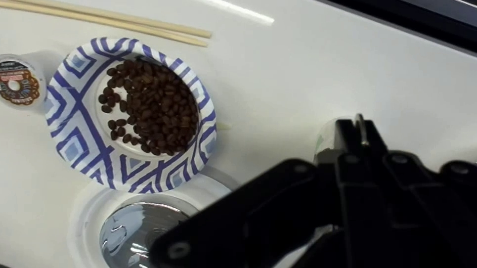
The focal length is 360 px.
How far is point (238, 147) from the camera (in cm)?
37.2
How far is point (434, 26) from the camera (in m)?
0.356
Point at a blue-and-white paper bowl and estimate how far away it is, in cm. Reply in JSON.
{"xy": [129, 170], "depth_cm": 35.8}
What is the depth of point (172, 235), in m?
0.089
